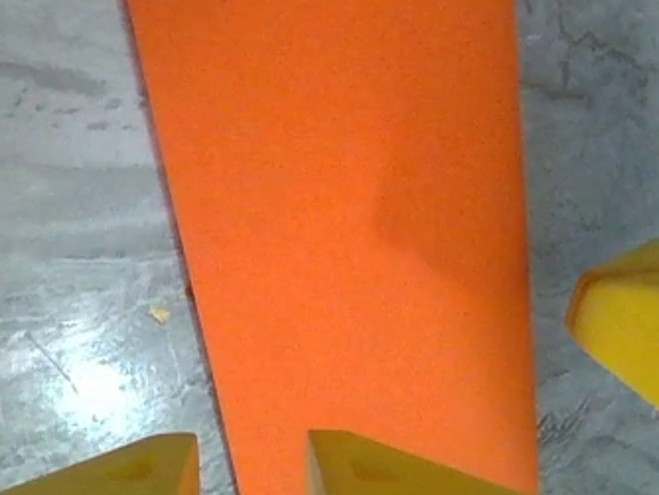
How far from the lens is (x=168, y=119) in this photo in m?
0.120

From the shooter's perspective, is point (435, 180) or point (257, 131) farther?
point (435, 180)

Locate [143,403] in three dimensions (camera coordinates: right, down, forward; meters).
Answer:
(-0.032, 0.026, 0.132)

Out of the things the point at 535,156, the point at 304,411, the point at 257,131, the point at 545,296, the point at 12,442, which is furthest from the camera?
the point at 545,296

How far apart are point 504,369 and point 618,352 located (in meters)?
0.052

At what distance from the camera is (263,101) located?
134 mm

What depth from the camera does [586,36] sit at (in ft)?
0.711

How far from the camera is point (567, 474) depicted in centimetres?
27.8

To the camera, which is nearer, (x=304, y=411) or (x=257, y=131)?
(x=257, y=131)

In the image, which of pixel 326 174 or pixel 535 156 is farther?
pixel 535 156

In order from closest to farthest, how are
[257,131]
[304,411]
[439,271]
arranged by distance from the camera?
1. [257,131]
2. [304,411]
3. [439,271]

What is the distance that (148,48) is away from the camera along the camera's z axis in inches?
4.50

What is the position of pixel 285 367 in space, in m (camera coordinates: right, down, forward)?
(-0.009, 0.024, 0.156)

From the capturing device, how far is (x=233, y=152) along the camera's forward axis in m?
0.132

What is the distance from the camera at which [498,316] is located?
0.213m

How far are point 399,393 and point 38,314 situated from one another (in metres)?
0.098

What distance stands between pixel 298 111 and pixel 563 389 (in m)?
0.159

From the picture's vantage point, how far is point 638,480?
1.098 feet

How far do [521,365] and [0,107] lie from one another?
0.561ft

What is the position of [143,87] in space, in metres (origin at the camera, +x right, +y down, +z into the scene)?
(-0.029, -0.025, 0.116)

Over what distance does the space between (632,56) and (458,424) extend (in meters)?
0.123

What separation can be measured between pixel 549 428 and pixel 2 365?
0.632 feet

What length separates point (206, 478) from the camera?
0.148m
